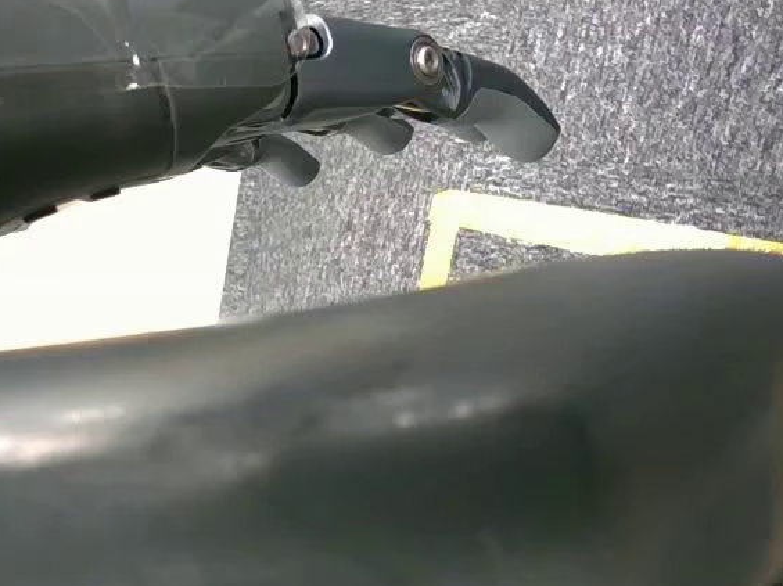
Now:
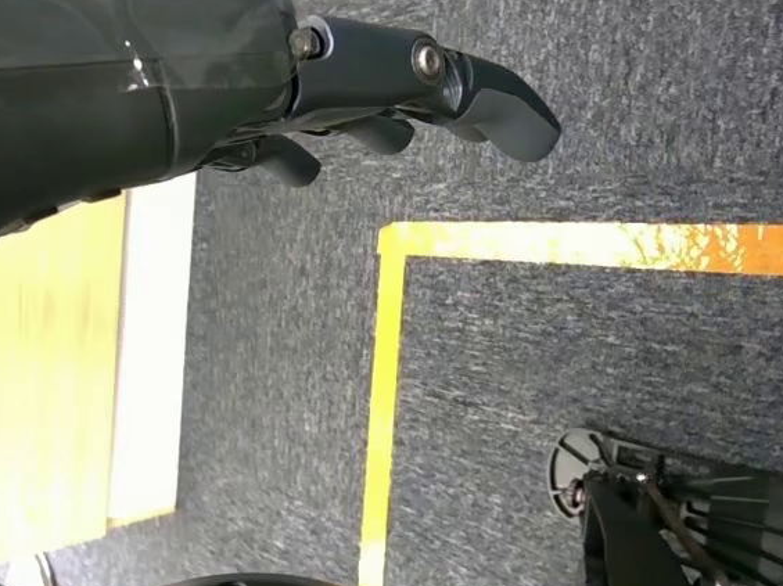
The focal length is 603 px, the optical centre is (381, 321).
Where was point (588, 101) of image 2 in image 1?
[681, 89]
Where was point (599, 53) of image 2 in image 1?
[703, 35]
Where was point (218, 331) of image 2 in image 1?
[257, 273]
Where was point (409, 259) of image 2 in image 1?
[461, 231]
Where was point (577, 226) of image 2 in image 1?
[646, 224]
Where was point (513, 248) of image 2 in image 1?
[573, 238]
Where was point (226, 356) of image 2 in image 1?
[263, 300]
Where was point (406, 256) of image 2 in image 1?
[459, 228]
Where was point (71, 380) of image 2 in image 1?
[110, 305]
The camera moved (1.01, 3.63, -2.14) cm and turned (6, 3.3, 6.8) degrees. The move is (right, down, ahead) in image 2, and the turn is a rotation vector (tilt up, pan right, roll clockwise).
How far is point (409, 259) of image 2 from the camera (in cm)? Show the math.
Same point in image 1: (461, 231)
Lens distortion: small
With the camera's turn undone = (461, 231) rotated by (-6, -3.3, -6.8) degrees = (418, 288)
Shift in y = 288 - 259 = 29 px
Pixels from centre = 288 - 321 = -33 px
Depth = (focal length * move down - pixels from centre * move ahead) / shift = (603 * 3.63 - (-33) * (-2.14)) / 29 = (2188.89 - 70.62) / 29 = 2118.27 / 29 = 73.0 cm
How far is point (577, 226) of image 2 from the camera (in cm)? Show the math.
Same point in image 1: (646, 224)
Lens distortion: small
With the camera's turn undone = (646, 224) rotated by (-6, -3.3, -6.8) degrees = (593, 262)
Shift in y = 262 - 226 = 36 px
Pixels from centre = 262 - 321 = -59 px
Depth = (focal length * move down - pixels from centre * move ahead) / shift = (603 * 3.63 - (-59) * (-2.14)) / 36 = (2188.89 - 126.26) / 36 = 2062.63 / 36 = 57.3 cm
